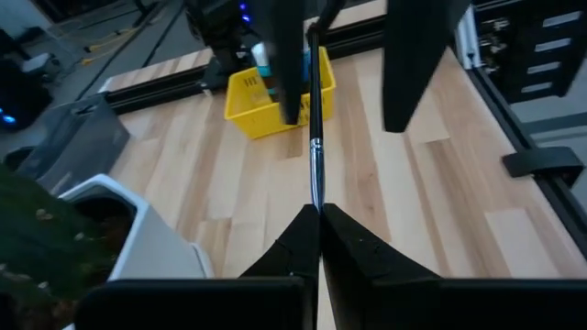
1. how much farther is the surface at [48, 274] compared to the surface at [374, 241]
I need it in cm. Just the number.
10.6
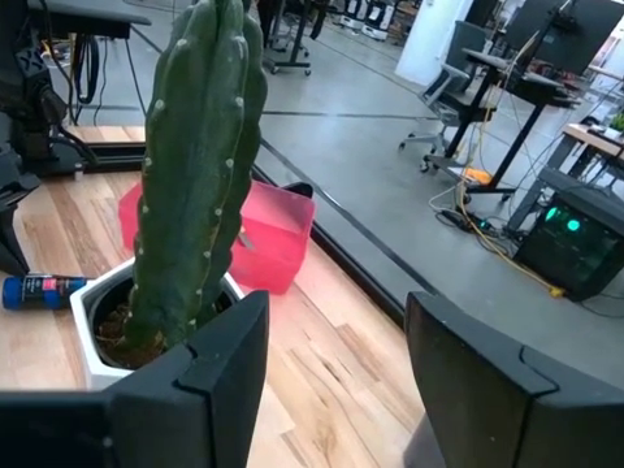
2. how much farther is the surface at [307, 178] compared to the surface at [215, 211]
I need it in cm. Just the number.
270.2
